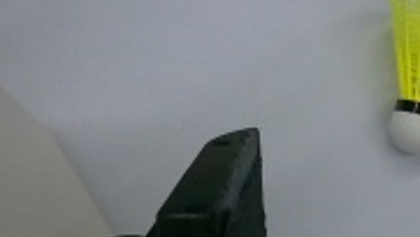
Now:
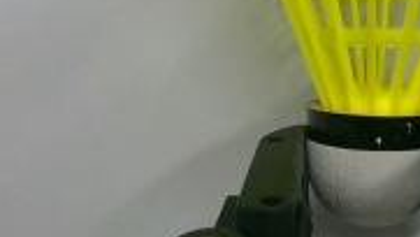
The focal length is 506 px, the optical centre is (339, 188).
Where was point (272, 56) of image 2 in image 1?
[380, 90]
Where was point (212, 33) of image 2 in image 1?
[355, 78]
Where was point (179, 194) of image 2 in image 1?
[337, 141]
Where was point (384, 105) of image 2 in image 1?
out of view
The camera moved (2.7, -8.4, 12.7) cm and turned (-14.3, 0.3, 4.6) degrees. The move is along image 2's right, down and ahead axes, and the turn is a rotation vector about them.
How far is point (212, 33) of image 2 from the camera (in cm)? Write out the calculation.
Same point in image 1: (355, 78)
Lens distortion: small
Without the rotation = (355, 78) rotated by (14.3, -0.3, -4.6) degrees = (339, -66)
Parallax in x = 339 − 212 = 127 px
Pixels from centre = 339 − 339 = 0 px
Depth = (focal length × move right − pixels from centre × move ahead) ÷ parallax = (506 × 2.7 − 0 × 12.7) ÷ 127 = (1366.2 − 0) ÷ 127 = 1366.2 ÷ 127 = 10.8 cm
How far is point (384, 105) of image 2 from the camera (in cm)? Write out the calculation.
Same point in image 1: out of view, so can't triangulate
Estimated depth ≈ 8.4 cm
